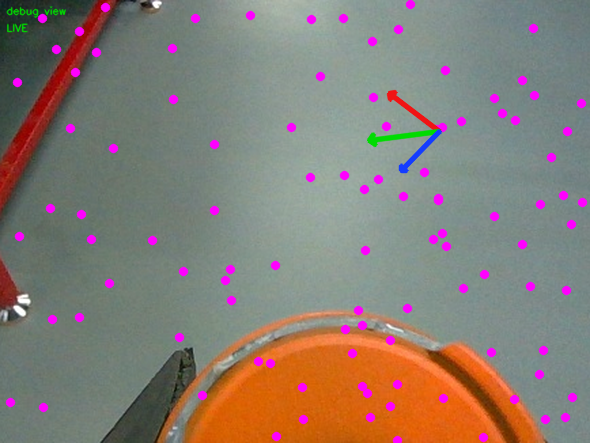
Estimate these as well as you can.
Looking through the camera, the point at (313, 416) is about 0.064 m away.
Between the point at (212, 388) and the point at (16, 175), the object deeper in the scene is the point at (16, 175).
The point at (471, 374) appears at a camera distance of 0.067 m.
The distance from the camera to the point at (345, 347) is 0.067 m.
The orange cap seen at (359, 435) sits 0.063 m from the camera.
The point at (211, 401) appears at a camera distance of 0.066 m.
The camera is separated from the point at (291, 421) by 0.064 m.
